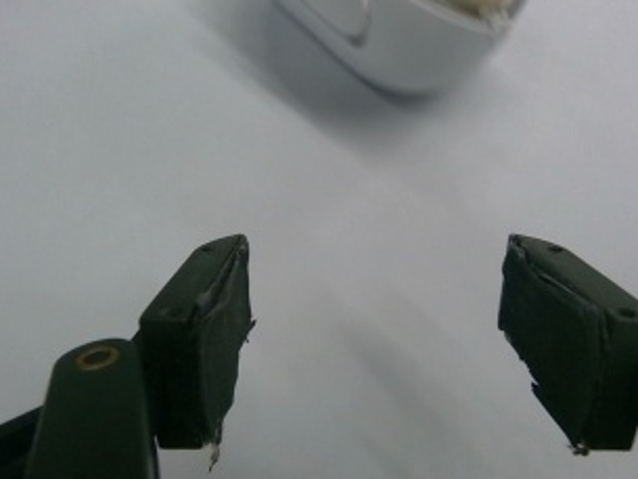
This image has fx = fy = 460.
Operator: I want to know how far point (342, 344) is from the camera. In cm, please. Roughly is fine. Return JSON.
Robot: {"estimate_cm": 16}
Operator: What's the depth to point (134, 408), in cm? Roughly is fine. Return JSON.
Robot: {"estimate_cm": 6}
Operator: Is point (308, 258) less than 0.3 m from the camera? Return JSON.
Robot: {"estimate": true}
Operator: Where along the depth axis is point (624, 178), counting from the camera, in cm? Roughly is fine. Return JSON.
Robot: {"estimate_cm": 20}
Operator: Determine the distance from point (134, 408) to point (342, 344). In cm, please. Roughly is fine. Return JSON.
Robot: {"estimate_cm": 11}
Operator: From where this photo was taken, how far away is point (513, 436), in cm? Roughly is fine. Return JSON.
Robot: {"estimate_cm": 15}
